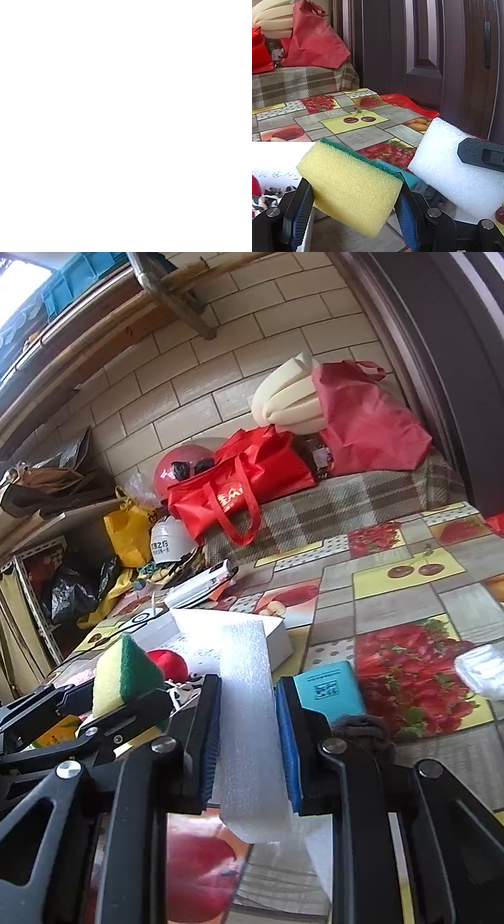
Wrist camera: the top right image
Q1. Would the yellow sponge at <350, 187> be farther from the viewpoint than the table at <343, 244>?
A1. nope

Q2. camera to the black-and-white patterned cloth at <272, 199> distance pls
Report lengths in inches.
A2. 6.3

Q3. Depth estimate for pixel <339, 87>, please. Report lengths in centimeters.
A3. 80.1

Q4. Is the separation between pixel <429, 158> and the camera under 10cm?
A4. nope

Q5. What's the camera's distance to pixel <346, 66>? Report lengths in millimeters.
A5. 801

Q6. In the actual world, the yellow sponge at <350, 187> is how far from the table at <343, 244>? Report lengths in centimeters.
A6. 12.1

